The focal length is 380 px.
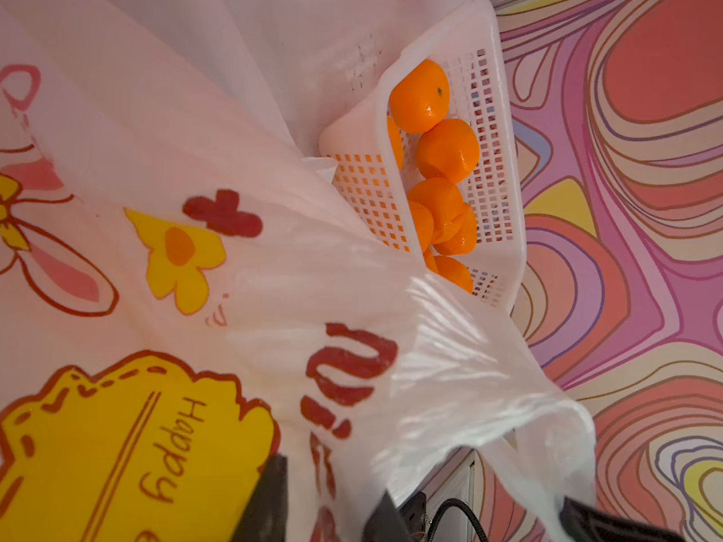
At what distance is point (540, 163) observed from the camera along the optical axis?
26.52 inches

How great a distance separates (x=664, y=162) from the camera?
583 millimetres

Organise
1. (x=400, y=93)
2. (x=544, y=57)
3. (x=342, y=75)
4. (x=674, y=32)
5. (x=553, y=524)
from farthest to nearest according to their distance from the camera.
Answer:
(x=544, y=57)
(x=674, y=32)
(x=400, y=93)
(x=342, y=75)
(x=553, y=524)

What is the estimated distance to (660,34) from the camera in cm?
57.5

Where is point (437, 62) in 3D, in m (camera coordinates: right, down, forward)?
(0.088, -0.235, 0.468)

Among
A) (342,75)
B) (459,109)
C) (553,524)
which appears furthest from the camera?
(459,109)

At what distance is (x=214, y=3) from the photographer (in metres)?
0.27

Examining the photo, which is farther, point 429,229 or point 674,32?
point 674,32

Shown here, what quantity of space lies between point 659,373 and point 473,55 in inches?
19.57

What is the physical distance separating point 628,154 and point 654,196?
0.07 meters

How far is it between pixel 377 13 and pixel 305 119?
179mm

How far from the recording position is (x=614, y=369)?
25.02 inches

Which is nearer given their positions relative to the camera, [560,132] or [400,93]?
[400,93]

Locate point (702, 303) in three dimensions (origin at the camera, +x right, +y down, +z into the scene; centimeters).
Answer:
(45.4, 4.1, 57.1)

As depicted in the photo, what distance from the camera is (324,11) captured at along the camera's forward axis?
0.37 metres

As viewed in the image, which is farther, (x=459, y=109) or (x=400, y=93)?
(x=459, y=109)

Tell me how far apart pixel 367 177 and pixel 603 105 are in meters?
0.48

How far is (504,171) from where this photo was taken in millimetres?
528

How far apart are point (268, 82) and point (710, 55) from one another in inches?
23.17

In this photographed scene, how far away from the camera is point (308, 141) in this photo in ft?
1.20

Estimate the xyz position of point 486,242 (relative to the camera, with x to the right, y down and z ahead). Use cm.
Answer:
(18.4, -4.2, 60.1)

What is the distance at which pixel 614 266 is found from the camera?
62.4cm

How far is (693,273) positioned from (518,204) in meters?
0.25
